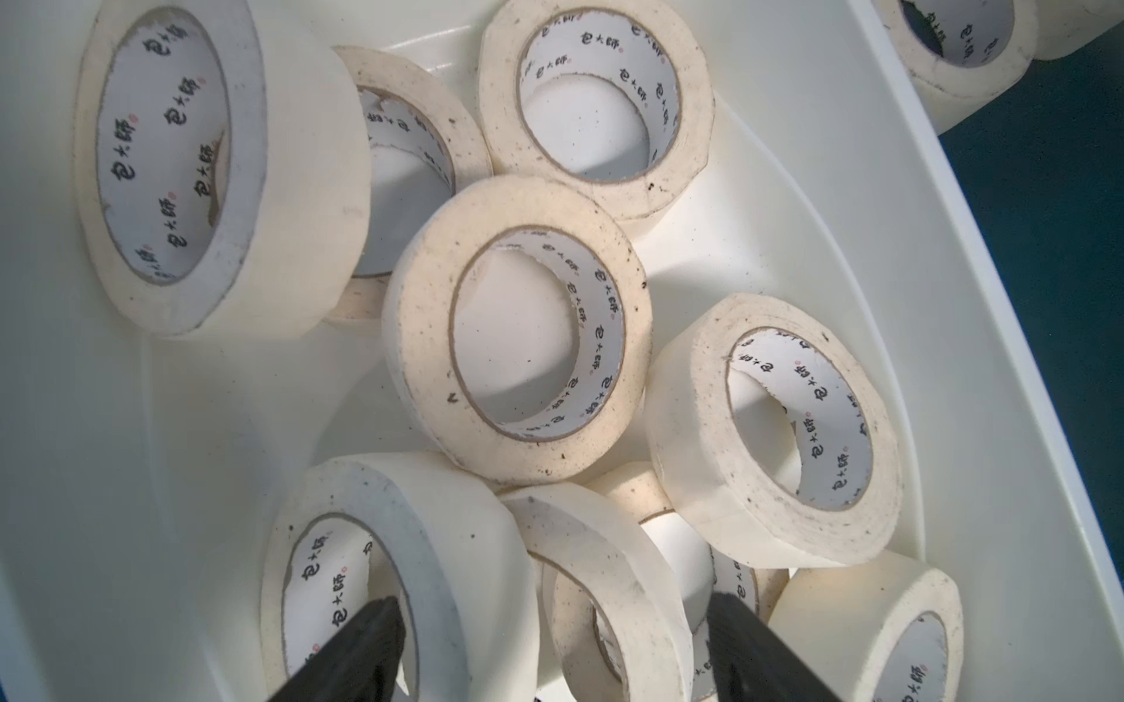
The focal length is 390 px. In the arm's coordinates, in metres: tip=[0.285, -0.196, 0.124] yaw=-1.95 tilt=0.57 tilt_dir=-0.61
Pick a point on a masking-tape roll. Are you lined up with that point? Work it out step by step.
Masking-tape roll: pixel (404, 503)
Spot straight below the gripper: (539, 530)
Offset right in the picture: about -0.042 m
Offset up in the picture: about 0.014 m
Picture right, in the arm's axes = (cos(yaw), sin(yaw)) = (cos(-1.95), sin(-1.95)) = (-0.370, -0.929)
Picture up, in the arm's axes = (-sin(yaw), cos(yaw)) = (0.929, -0.370)
Move = offset right * picture right + offset up * picture up = -0.042 * (-0.370, -0.929) + 0.014 * (0.929, -0.370) = (0.029, 0.034) m
Goal = tip + move = (0.285, -0.196) + (0.029, 0.034) = (0.314, -0.162) m
Length of the move = sqrt(0.029^2 + 0.034^2) = 0.045 m
Lined up (within 0.02 m)? 0.045 >= 0.02, so no
